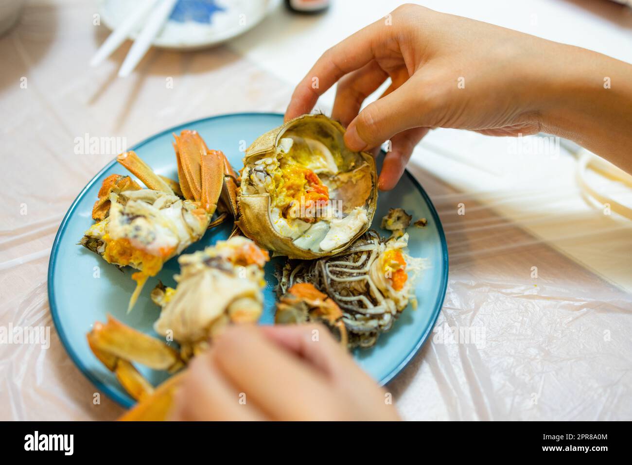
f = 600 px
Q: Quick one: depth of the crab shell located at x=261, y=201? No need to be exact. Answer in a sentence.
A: In this image, the depth of the crab shell located at x=261, y=201 is roughly 30 cm.
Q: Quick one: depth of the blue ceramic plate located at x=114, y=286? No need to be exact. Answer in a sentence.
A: In this image, the depth of the blue ceramic plate located at x=114, y=286 is roughly 30 cm.
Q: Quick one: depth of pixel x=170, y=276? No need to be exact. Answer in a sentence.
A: In this image, the depth of pixel x=170, y=276 is roughly 31 cm.
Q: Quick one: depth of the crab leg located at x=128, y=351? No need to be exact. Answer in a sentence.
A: In this image, the depth of the crab leg located at x=128, y=351 is roughly 26 cm.
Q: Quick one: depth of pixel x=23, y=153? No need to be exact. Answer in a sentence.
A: In this image, the depth of pixel x=23, y=153 is roughly 39 cm.
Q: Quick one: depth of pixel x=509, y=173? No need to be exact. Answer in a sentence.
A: In this image, the depth of pixel x=509, y=173 is roughly 40 cm.
